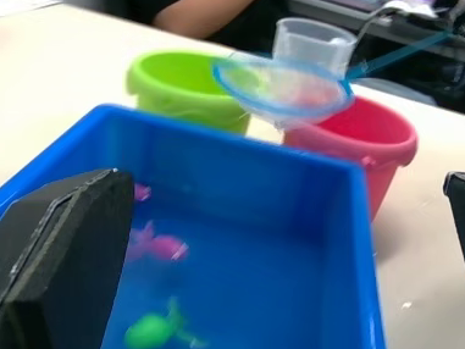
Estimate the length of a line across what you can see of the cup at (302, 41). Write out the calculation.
Physical size ~ 9.0 cm
Edges: (276, 33), (350, 56)
Apparent size = sqrt((350 - 276)**2 + (56 - 33)**2) = 77 px
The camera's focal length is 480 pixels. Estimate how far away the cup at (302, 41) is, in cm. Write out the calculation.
Depth = focal length * physical size / apparent size = 480 * 9.0 / 77 = 56.1 cm
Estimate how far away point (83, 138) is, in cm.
31.6
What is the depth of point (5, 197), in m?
0.230
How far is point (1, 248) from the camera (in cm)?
6.1
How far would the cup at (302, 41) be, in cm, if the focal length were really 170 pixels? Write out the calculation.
Depth = focal length * physical size / apparent size = 170 * 9.0 / 77 = 19.9 cm
